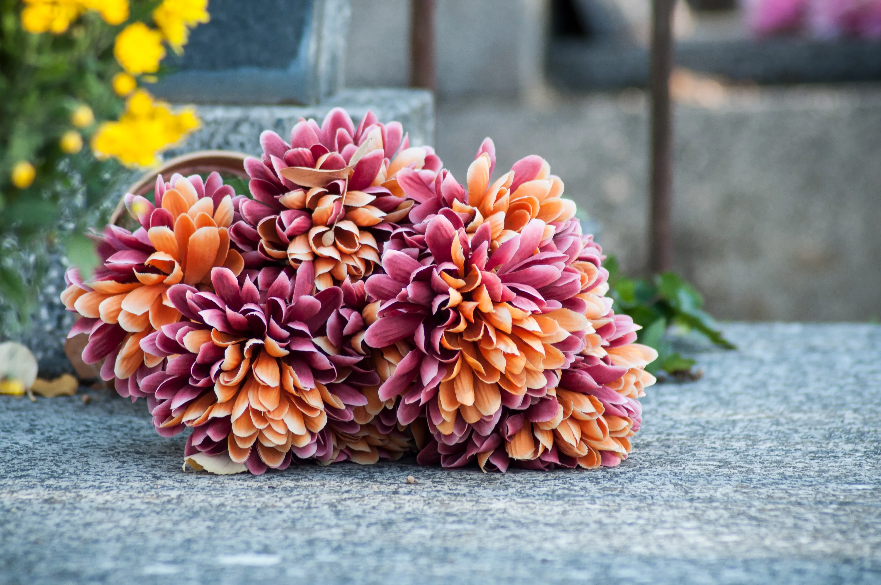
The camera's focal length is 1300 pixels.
**How far into the scene is the orange chrysanthemum bloom seen at [152, 269], counting from the camera?**
732 mm.

**How far into the scene is the cluster of blooms seen at [366, 312], counting from the camera?**
728 mm.

**If you measured the orange chrysanthemum bloom seen at [152, 269] with a tape, what would you get along its longest side?**
127 mm.

**Longest visible extent of the cluster of blooms seen at [366, 312]?**
325 mm.

